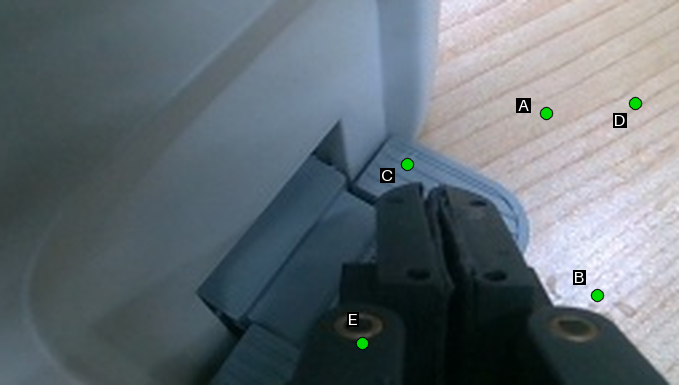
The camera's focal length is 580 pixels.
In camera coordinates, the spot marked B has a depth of 4.6 in.
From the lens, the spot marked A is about 5.6 in away.
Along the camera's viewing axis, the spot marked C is 4.5 in out.
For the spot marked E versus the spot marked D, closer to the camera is the spot marked E.
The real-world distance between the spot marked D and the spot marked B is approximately 2.1 in.
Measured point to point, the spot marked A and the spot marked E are 3.8 in apart.
